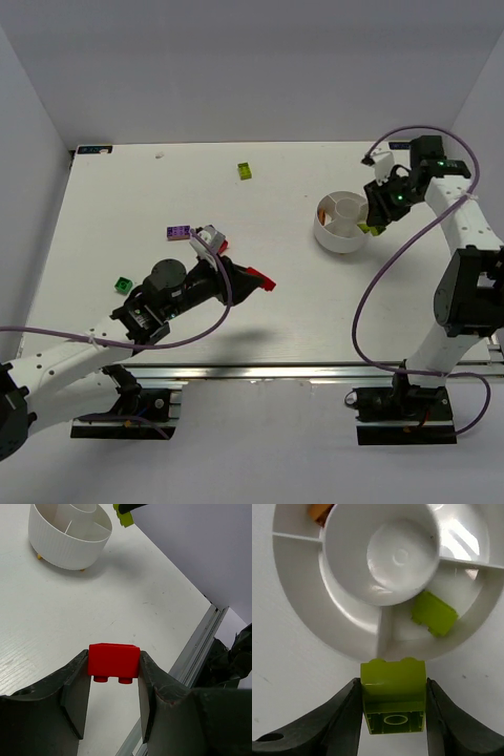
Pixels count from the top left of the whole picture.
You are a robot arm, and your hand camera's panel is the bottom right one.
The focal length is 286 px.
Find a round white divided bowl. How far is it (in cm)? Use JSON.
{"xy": [284, 562], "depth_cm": 18.6}
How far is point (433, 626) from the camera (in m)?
0.214
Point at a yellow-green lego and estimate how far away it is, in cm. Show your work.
Position in the image: (434, 614)
Edges: (414, 602), (451, 627)
Apparent size = √((451 − 414)² + (627 − 602)²) = 45 px
Physical size ≈ 3.3 cm
Depth = focal length × physical size ÷ apparent size = 286 × 3.3 ÷ 45 = 21.0 cm
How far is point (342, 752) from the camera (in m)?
0.096
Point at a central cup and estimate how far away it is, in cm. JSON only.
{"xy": [386, 547], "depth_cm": 23.4}
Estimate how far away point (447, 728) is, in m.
0.085
